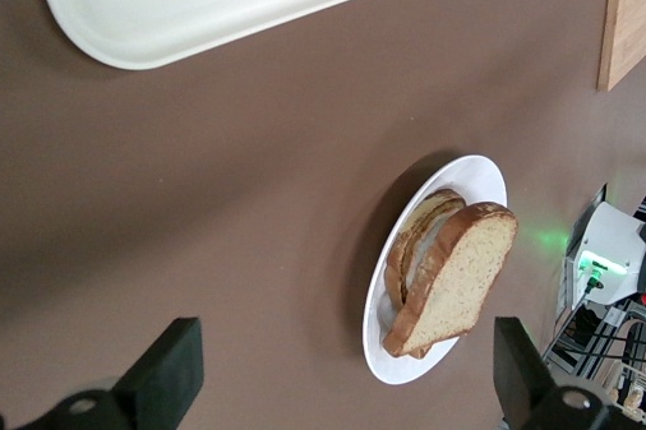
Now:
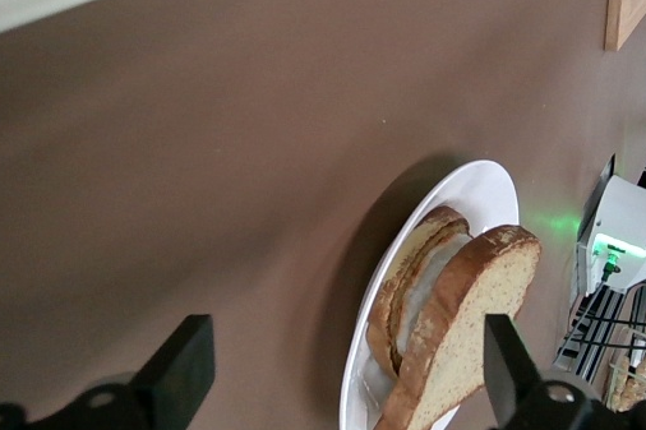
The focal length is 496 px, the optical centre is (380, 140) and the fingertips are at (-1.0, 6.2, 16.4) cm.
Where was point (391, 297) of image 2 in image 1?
[405, 244]
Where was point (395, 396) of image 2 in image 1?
[401, 315]
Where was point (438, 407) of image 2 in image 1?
[432, 333]
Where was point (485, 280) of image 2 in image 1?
[473, 234]
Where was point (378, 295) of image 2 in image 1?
[396, 242]
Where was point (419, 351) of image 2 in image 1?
[422, 280]
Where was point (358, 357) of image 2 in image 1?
[377, 289]
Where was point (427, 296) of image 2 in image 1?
[430, 244]
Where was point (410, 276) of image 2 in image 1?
[420, 231]
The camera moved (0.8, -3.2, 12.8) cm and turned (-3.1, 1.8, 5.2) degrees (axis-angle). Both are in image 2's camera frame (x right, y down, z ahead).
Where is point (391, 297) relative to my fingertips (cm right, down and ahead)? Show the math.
Match in image 1: (405, 244)
Lens distortion: small
Corrected for the turn = (405, 244) rotated by (3.1, -1.8, -5.2) degrees = (397, 214)
Parallax in y = 214 − 297 = -83 px
Pixels from centre = 214 − 140 = 74 px
Depth = (focal length × move down − pixels from centre × move ahead) / parallax = (496 × (-3.2) − 74 × 12.8) / (-83) = (-1587.2 − 947.2) / (-83) = -2534.4 / (-83) = 30.5 cm
Right of the camera = (x − centre x) × depth / focal length = (391 − 380) × 30.5 / 496 = 0.7 cm
Down from the camera = (y − centre y) × depth / focal length = (297 − 140) × 30.5 / 496 = 9.7 cm
From the fingertips = (right, down, depth) − fingertips = (0.7, 9.7, 30.5) − (-1.0, 6.2, 16.4) = (1.7, 3.5, 14.1) cm
Between the fingers? no
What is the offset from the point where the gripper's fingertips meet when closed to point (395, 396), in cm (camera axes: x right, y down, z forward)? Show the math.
Match in image 1: (401, 315)
Lens distortion: small
Corrected for the turn = (401, 315) rotated by (3.1, -1.8, -5.2) degrees = (399, 283)
Parallax in y = 283 − 396 = -113 px
Pixels from centre = 283 − 140 = 143 px
Depth = (focal length × move down − pixels from centre × move ahead) / parallax = (496 × (-3.2) − 143 × 12.8) / (-113) = (-1587.2 − 1830.4) / (-113) = -3417.6 / (-113) = 30.2 cm
Right of the camera = (x − centre x) × depth / focal length = (395 − 380) × 30.2 / 496 = 0.9 cm
Down from the camera = (y − centre y) × depth / focal length = (396 − 140) × 30.2 / 496 = 15.6 cm
From the fingertips = (right, down, depth) − fingertips = (0.9, 15.6, 30.2) − (-1.0, 6.2, 16.4) = (1.9, 9.4, 13.8) cm
Between the fingers? no
